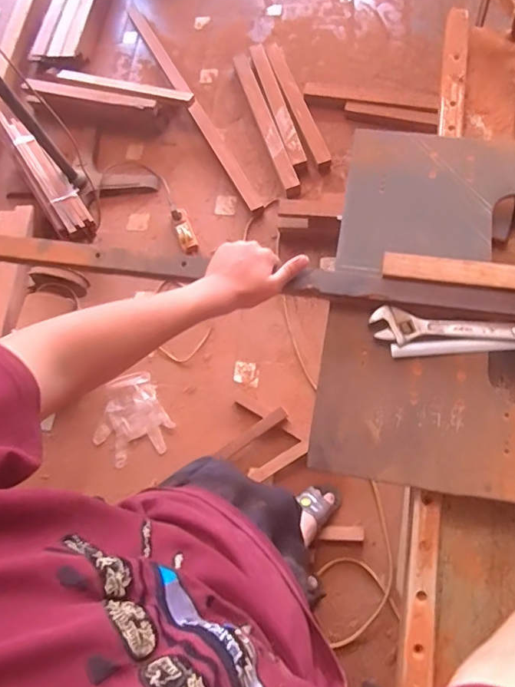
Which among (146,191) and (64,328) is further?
(146,191)

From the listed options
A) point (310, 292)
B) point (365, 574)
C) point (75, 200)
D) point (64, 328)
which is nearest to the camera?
point (64, 328)

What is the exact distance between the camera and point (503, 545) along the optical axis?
0.586 meters

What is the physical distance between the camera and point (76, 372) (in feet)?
1.425

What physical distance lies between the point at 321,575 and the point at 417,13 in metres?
2.133

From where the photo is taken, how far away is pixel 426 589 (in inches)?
22.14

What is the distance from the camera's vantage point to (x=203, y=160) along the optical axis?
5.748 feet

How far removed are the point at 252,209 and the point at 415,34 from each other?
1070 mm

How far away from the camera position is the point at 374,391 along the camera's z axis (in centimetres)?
61.0

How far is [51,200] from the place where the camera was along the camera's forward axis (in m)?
1.668

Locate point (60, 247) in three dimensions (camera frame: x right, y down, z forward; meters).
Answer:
(-0.273, -0.137, 0.709)

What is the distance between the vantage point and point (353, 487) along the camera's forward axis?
1391 millimetres

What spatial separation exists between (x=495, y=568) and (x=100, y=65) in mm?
2193

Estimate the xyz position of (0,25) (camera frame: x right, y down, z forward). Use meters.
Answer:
(-1.151, -1.434, 2.212)

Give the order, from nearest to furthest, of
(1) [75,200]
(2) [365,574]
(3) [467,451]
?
1. (3) [467,451]
2. (2) [365,574]
3. (1) [75,200]

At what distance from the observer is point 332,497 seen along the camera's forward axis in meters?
1.365

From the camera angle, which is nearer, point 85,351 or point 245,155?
point 85,351

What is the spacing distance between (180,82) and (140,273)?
1569 mm

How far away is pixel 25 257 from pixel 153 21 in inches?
76.77

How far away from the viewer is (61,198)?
1.670 meters

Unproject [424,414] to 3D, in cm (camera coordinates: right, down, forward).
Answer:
(20.1, 8.4, 58.9)

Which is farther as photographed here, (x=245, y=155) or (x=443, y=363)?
(x=245, y=155)

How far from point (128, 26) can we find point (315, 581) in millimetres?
2258
